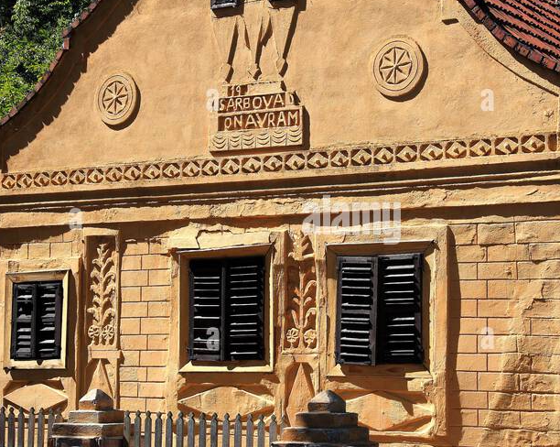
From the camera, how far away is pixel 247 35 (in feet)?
47.0

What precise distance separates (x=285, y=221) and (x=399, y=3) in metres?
2.75

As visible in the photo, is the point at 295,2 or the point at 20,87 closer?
the point at 295,2

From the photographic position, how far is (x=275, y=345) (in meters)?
13.5

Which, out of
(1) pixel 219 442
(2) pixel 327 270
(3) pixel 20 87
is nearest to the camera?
(1) pixel 219 442

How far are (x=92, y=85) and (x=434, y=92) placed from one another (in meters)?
4.84

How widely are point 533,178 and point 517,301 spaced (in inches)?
49.5

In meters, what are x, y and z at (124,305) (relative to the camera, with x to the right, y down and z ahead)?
(-1.89, 1.00, 14.68)

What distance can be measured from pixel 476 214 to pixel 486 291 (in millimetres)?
816

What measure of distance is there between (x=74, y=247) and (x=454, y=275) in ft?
17.1

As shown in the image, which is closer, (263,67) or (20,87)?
(263,67)

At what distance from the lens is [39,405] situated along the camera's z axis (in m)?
15.2

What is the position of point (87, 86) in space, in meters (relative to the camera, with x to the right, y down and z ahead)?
(-2.46, -1.75, 15.52)

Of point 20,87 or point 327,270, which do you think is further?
point 20,87

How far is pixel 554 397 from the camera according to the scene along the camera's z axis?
37.8 ft

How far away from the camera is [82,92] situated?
1554 centimetres

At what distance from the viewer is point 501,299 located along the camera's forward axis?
12.0 m

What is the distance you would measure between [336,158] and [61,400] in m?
4.74

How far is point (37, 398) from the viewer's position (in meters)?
15.2

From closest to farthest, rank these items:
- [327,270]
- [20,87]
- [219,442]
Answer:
[219,442] → [327,270] → [20,87]

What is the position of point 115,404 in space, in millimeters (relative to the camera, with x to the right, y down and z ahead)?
(-1987, 2193, 14550)

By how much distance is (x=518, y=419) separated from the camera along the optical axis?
11.8 m

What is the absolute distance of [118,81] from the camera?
15246 mm
